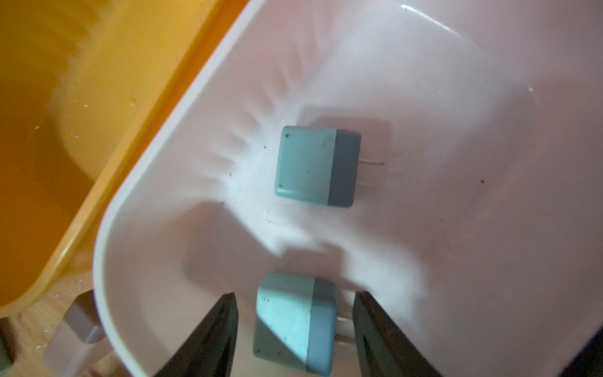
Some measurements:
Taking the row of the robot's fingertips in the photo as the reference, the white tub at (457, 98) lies above it.
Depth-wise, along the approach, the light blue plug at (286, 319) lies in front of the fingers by 11 mm.
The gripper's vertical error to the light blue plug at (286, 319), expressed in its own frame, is 27 mm down.
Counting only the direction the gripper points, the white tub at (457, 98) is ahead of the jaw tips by 77 mm.
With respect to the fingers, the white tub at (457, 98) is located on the right.
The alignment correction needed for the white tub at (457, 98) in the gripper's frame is 99 mm right and 74 mm up.
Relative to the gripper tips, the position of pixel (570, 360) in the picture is lower.
